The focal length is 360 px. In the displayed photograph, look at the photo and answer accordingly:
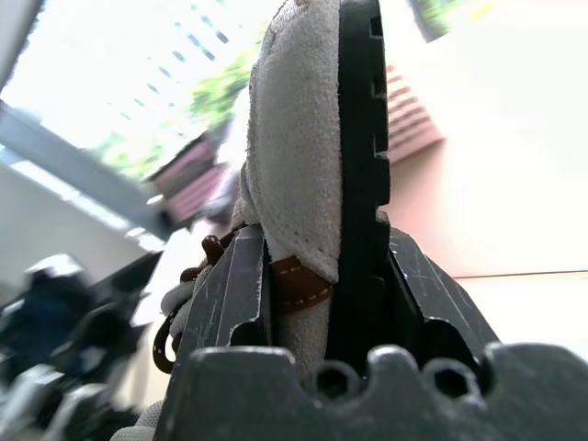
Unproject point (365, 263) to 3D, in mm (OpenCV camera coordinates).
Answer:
(14, 8, 67)

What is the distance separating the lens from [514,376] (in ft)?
0.16

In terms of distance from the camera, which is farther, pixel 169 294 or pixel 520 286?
pixel 520 286

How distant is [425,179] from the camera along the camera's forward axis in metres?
0.37

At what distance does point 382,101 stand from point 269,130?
0.02 m

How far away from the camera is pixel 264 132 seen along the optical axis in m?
0.07

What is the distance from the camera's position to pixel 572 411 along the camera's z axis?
0.04 m

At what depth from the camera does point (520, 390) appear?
0.149 feet

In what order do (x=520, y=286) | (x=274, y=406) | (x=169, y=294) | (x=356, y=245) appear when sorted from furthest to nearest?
(x=520, y=286), (x=169, y=294), (x=356, y=245), (x=274, y=406)

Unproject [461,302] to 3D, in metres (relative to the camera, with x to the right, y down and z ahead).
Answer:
(0.030, 0.015, 0.063)

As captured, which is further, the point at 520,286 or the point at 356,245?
the point at 520,286

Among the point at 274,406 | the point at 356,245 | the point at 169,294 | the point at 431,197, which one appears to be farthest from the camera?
the point at 431,197

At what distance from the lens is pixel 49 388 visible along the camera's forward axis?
0.921 feet

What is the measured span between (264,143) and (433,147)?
0.36 m

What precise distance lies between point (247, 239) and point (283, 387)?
37 mm

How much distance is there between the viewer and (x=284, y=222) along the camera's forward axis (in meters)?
0.07

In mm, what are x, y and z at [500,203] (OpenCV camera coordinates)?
(170, -13, 290)

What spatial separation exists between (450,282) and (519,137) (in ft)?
1.05

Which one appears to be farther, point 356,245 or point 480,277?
point 480,277

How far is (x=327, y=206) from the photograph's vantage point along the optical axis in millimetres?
66

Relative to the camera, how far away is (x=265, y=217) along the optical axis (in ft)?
0.23
